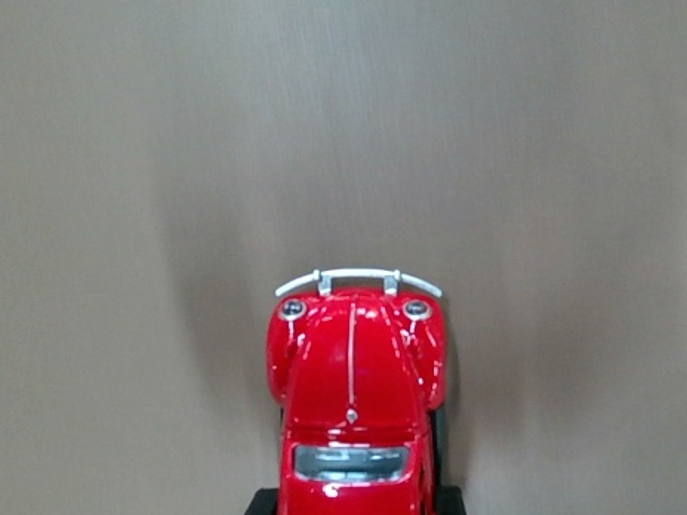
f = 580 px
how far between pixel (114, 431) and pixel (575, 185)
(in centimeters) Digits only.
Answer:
14.8
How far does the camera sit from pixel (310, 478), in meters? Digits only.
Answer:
0.124
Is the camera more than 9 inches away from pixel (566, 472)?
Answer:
no
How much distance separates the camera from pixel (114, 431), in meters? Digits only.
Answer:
0.171
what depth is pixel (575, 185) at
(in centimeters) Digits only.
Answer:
15.0
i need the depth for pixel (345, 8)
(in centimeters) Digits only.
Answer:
15.6
